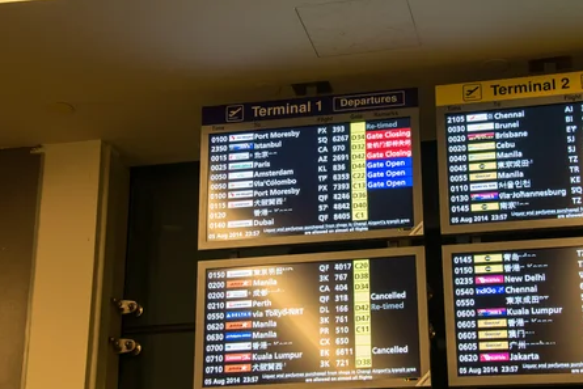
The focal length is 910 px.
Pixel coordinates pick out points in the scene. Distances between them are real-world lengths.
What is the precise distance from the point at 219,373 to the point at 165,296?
3.11 feet

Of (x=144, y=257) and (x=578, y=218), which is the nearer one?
(x=578, y=218)

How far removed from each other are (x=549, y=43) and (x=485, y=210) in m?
0.71

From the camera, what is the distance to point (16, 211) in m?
4.13

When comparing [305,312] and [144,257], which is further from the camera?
[144,257]

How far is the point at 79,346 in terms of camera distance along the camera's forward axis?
3822mm

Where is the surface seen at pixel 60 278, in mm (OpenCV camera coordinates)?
(-998, 363, 3943)

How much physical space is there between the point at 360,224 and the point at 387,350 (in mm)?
481

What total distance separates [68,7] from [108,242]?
122cm

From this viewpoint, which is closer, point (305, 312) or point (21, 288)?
point (305, 312)

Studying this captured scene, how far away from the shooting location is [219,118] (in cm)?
365

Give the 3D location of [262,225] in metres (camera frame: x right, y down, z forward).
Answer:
(-0.11, 0.12, 3.46)

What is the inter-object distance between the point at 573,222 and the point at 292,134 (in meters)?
1.11

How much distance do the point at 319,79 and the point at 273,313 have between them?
3.25ft

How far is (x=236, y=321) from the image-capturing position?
3367 millimetres

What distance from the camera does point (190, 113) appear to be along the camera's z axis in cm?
393

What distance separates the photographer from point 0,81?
3665 mm

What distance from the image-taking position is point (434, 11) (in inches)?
127

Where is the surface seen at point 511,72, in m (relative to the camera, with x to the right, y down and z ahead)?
(0.89, -0.49, 3.63)

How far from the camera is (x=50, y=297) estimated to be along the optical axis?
12.9ft

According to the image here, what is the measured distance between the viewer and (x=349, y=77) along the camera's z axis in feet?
12.1
